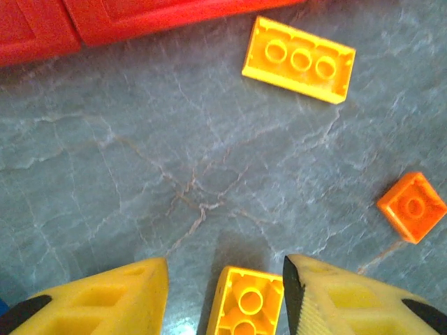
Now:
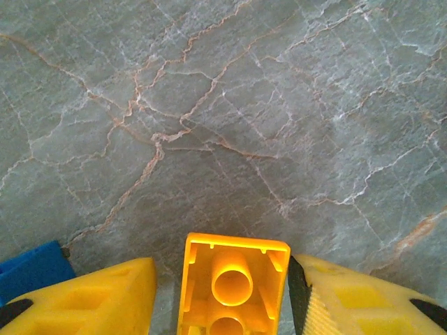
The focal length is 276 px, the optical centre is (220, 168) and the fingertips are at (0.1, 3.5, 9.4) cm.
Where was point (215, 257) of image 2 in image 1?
[242, 283]
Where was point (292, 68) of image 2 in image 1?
[286, 171]
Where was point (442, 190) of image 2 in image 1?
[369, 249]
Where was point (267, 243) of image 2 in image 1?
[272, 275]
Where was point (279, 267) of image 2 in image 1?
[278, 291]
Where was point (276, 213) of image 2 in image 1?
[271, 259]
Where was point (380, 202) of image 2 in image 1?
[334, 255]
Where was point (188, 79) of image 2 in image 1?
[224, 172]
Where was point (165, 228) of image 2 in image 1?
[201, 265]
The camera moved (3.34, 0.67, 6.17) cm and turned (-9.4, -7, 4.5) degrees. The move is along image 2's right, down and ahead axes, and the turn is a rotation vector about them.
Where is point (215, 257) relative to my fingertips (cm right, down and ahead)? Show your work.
Same point in image 1: (242, 283)
Lens distortion: small
With the camera's turn undone = (242, 283) rotated by (9.4, 7, -4.5) degrees = (281, 231)
Parallax in x = 281 - 215 = 66 px
Pixels from centre = 281 - 220 = 61 px
Depth = (focal length · move right - pixels from centre · move ahead) / parallax = (276 · 3.34 - 61 · 6.17) / 66 = (921.84 - 376.37) / 66 = 545.47 / 66 = 8.3 cm
Right of the camera = (x - centre x) · depth / focal length = (215 - 220) · 8.3 / 276 = -0.2 cm
Down from the camera = (y - centre y) · depth / focal length = (257 - 168) · 8.3 / 276 = 2.7 cm
Offset = (right, down, depth) - fingertips = (-0.2, 2.7, 8.3) - (0.1, 3.5, 9.4) = (-0.3, -0.8, -1.1) cm
If I closed now, would that point be between the fingertips? maybe
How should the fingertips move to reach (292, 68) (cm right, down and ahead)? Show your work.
Same point in image 1: (286, 171)
Lens distortion: small
With the camera's turn undone = (286, 171) rotated by (9.4, 7, -4.5) degrees = (322, 118)
Parallax in y = 118 - 68 = 50 px
Pixels from centre = 118 - 168 = -50 px
Depth = (focal length · move down - pixels from centre · move ahead) / parallax = (276 · 0.67 - (-50) · 6.17) / 50 = (184.92 - (-308.5)) / 50 = 493.42 / 50 = 9.9 cm
Right of the camera = (x - centre x) · depth / focal length = (292 - 220) · 9.9 / 276 = 2.6 cm
Down from the camera = (y - centre y) · depth / focal length = (68 - 168) · 9.9 / 276 = -3.6 cm
Offset = (right, down, depth) - fingertips = (2.6, -3.6, 9.9) - (0.1, 3.5, 9.4) = (2.5, -7.1, 0.5) cm
If I closed now, would that point be between the fingertips? no
